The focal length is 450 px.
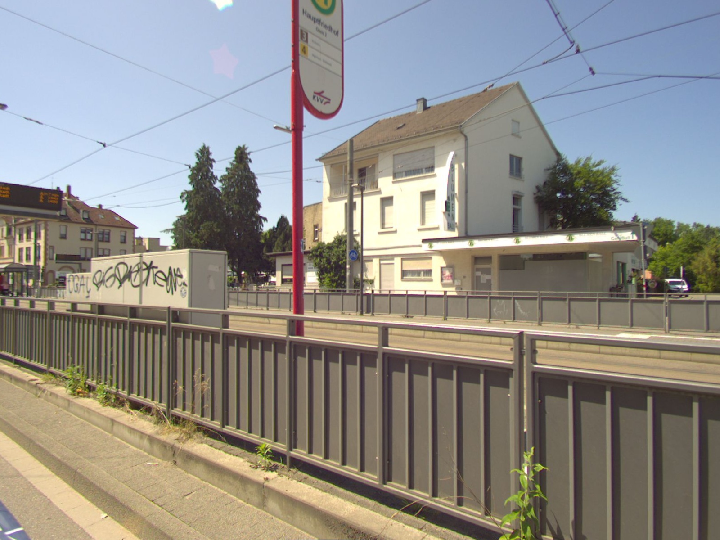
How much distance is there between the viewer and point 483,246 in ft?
75.1

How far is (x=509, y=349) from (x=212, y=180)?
44483 mm

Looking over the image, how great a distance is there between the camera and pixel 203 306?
362 centimetres

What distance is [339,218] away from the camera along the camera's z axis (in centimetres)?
3150

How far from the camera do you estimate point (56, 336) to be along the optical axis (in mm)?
5155

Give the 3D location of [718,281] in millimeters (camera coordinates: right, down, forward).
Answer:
(44277, 1319, 58330)

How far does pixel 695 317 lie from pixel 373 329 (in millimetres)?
7561

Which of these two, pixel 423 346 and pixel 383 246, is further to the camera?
pixel 383 246

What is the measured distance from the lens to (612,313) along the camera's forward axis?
11714 millimetres

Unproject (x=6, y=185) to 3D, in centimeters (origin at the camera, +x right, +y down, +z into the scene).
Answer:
(-751, -174, 911)

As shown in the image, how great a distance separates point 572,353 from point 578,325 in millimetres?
3029

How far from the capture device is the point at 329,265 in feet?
102

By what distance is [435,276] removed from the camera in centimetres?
2691

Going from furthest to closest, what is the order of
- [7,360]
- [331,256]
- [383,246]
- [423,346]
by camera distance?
[331,256], [383,246], [423,346], [7,360]

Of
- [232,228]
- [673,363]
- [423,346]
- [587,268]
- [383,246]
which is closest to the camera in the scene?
[673,363]

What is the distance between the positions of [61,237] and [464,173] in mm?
74150

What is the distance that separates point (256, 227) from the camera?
164 ft

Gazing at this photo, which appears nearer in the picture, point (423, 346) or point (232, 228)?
point (423, 346)

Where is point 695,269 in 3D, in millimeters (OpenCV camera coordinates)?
(43570, -31, 61263)

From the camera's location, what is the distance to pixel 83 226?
72925 millimetres

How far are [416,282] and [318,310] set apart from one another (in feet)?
36.7

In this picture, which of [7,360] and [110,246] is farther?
[110,246]

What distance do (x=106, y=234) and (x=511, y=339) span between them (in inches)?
3237
